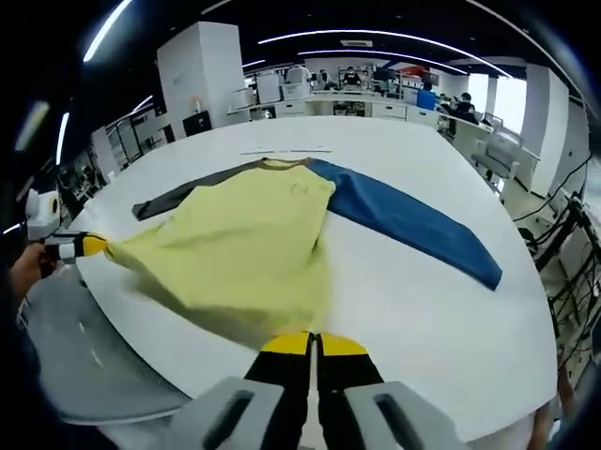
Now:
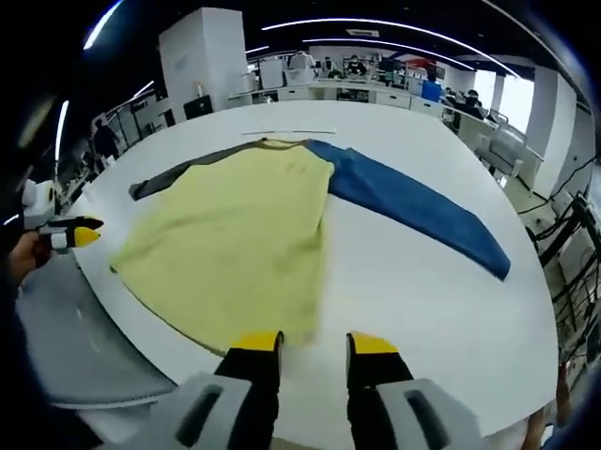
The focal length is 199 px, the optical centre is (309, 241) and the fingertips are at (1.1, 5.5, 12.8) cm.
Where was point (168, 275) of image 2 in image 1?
[178, 294]
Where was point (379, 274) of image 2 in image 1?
[375, 288]
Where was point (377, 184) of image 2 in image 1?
[374, 201]
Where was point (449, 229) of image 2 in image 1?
[442, 243]
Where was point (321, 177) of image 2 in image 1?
[322, 196]
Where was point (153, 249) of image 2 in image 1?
[161, 269]
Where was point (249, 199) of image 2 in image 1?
[254, 221]
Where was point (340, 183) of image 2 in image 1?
[338, 201]
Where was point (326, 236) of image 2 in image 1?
[325, 253]
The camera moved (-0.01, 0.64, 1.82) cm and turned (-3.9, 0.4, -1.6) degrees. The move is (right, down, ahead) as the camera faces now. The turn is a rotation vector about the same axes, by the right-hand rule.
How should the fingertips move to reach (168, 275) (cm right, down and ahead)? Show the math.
Match in image 1: (178, 294)
Lens distortion: too large to triangulate
Depth by eye ≈ 19.9 cm
Right of the camera ≈ -17.5 cm
Down from the camera ≈ 4.2 cm
From the fingertips = (right, down, depth) − fingertips = (-17.5, 4.2, 19.9) − (1.1, 5.5, 12.8) = (-18.6, -1.3, 7.1) cm
Is that point where the fingertips would close? no
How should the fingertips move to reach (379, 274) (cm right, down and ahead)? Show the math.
Match in image 1: (375, 288)
Lens distortion: small
Without the rotation = (375, 288) rotated by (3.9, -0.4, 1.6) degrees = (371, 276)
Shift in x = 371 − 379 = -8 px, too small to triangulate
Depth by eye ≈ 18.8 cm
Right of the camera ≈ 7.0 cm
Down from the camera ≈ 3.3 cm
From the fingertips = (right, down, depth) − fingertips = (7.0, 3.3, 18.8) − (1.1, 5.5, 12.8) = (5.9, -2.2, 6.0) cm
Is that point where the fingertips would close? no
